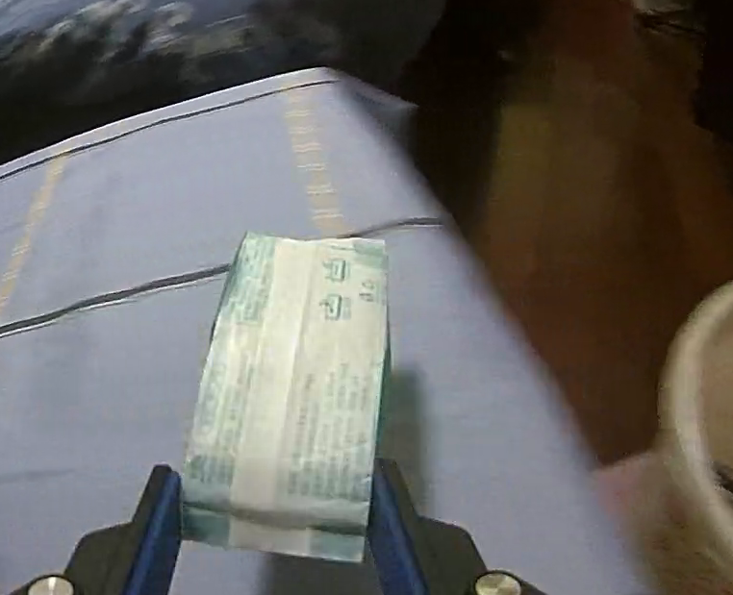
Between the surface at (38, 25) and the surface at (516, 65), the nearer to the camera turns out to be the surface at (38, 25).
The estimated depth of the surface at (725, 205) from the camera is 101.9 cm.
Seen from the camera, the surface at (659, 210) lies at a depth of 103.2 cm.
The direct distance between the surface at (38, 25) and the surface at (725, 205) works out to 118.0 cm.
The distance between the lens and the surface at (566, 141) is 123.1 cm.
